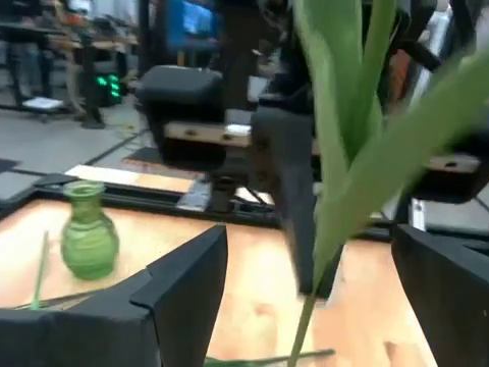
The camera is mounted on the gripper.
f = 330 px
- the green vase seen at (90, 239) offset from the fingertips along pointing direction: 295 mm
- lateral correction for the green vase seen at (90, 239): left
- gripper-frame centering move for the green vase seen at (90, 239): 265 mm to the left and 162 mm down
